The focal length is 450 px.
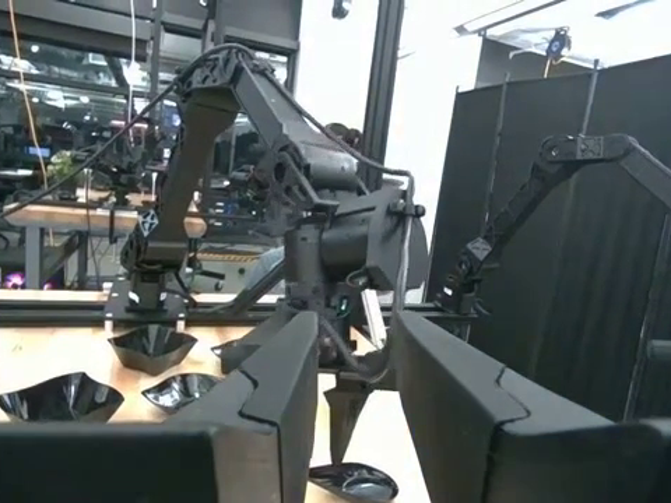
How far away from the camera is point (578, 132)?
7.441 ft

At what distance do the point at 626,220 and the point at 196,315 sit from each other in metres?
2.01

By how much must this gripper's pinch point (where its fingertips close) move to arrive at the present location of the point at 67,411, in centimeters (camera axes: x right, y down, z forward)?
(-28.1, 14.4, 34.0)

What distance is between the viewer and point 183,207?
0.63 meters

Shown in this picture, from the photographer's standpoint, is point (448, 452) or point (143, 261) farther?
point (143, 261)

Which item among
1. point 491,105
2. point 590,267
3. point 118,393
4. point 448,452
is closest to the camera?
point 448,452

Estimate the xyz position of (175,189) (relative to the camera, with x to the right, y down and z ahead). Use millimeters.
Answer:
(-216, -84, 603)

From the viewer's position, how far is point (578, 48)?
3.50 meters

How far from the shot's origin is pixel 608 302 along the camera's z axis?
2074mm

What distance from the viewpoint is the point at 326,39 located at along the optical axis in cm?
414.1

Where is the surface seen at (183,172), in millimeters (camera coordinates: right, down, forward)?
(-198, -102, 582)

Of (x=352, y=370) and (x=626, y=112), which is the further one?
(x=626, y=112)

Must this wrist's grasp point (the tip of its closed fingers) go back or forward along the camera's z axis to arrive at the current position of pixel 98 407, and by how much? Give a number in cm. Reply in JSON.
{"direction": "forward", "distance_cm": 32.8}

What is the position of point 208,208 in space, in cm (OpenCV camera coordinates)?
(-67.5, -22.6, 238.6)

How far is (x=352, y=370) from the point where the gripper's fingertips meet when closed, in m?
0.25

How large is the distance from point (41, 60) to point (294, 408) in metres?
4.40

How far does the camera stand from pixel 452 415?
7.3cm

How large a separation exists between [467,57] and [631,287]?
8.057ft

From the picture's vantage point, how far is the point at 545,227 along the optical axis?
239.4 cm

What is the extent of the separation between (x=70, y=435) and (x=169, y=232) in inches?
26.15

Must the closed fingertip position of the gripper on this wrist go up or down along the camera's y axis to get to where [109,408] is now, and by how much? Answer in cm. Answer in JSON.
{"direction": "down", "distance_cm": 13.6}

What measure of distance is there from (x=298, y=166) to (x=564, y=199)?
226.4 centimetres

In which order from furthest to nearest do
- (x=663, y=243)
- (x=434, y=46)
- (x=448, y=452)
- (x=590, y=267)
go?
(x=434, y=46) > (x=590, y=267) > (x=663, y=243) > (x=448, y=452)

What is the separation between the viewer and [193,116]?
1.709ft

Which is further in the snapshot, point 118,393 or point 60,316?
point 60,316

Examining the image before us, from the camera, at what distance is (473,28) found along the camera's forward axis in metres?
3.59

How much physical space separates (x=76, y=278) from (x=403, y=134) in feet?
8.49
